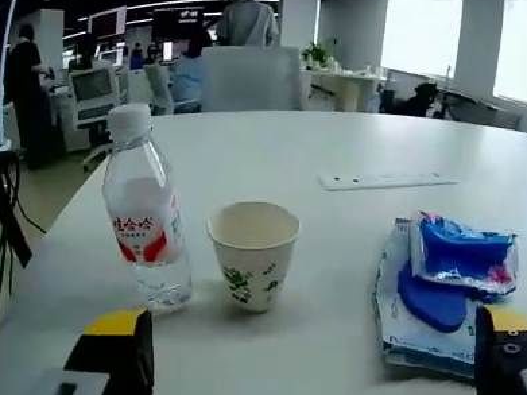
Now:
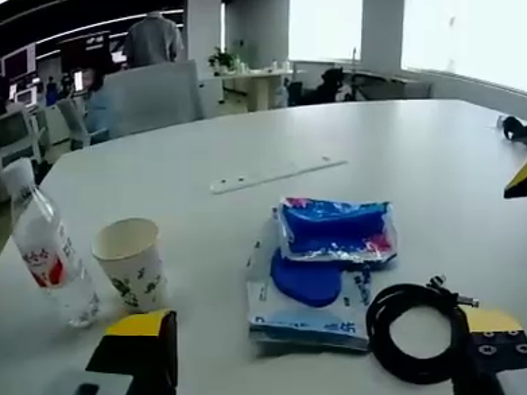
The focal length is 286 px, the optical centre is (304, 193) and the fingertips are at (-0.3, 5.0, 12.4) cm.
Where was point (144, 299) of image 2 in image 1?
[259, 297]
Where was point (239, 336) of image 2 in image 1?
[364, 353]
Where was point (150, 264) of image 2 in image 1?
[281, 261]
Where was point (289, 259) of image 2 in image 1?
[420, 277]
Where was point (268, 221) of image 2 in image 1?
[393, 232]
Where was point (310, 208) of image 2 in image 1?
[440, 226]
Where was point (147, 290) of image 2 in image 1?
[267, 288]
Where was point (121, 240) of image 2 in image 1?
[252, 227]
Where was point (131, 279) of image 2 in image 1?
[254, 274]
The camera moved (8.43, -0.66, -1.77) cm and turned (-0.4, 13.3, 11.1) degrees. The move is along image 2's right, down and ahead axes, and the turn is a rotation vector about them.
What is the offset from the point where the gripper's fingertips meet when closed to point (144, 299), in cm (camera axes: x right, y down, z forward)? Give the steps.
In image 1: (259, 297)
Lens distortion: too large to triangulate
Depth ≈ 23.3 cm
Right of the camera ≈ -15.6 cm
Down from the camera ≈ 10.4 cm
From the fingertips = (right, down, depth) - fingertips = (-15.6, 10.4, 23.3) - (-0.3, 5.0, 12.4) = (-15.3, 5.4, 10.9) cm
Between the fingers? no
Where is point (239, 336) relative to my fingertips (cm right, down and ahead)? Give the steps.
In image 1: (364, 353)
Lens distortion: too large to triangulate
Depth ≈ 23.4 cm
Right of the camera ≈ -6.0 cm
Down from the camera ≈ 13.1 cm
From the fingertips = (right, down, depth) - fingertips = (-6.0, 13.1, 23.4) - (-0.3, 5.0, 12.4) = (-5.7, 8.1, 11.0) cm
Between the fingers? no
